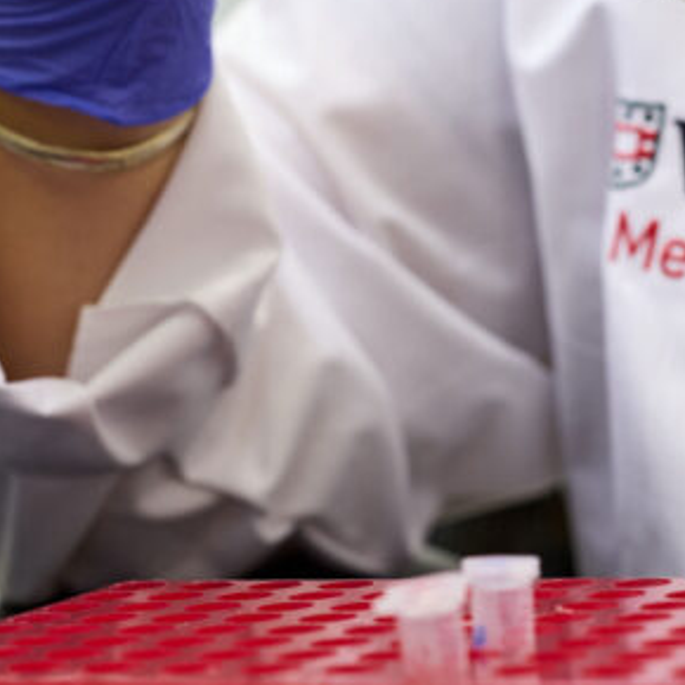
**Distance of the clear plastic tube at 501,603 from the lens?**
44.2 cm.

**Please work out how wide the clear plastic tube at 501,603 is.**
1.1 cm.

